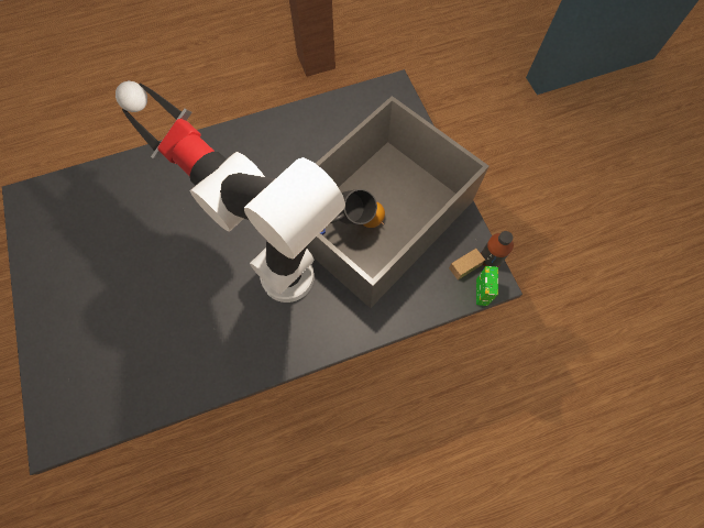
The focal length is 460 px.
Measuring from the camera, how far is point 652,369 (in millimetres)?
1745

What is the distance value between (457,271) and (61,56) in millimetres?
2358

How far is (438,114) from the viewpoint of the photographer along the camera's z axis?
2186 millimetres

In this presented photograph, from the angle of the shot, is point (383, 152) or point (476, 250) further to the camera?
point (383, 152)

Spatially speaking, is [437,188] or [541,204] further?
[541,204]

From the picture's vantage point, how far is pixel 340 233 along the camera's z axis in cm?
119.3

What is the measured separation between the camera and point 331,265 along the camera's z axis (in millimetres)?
1096

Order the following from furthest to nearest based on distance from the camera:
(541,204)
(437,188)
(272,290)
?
(541,204), (437,188), (272,290)

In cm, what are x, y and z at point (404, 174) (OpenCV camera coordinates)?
(14.2, -24.4, 125.8)

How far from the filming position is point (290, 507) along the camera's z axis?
1.581m

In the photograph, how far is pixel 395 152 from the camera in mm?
1284

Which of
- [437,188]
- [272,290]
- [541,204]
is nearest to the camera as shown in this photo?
[272,290]

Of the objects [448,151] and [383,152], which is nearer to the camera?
[448,151]

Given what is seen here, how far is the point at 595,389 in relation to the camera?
1718mm

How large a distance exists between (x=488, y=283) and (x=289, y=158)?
2.072 feet

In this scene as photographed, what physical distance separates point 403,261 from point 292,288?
0.900 ft

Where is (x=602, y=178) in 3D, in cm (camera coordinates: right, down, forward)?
(110.9, -37.8, 205.2)

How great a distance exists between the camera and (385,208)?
122.0 cm

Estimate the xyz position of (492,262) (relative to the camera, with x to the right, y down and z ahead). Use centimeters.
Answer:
(34.0, -0.4, 112.2)

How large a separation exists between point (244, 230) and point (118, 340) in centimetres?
39.9

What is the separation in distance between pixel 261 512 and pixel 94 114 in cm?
190.6

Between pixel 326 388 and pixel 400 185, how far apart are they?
33.89 inches

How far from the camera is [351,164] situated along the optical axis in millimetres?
1209
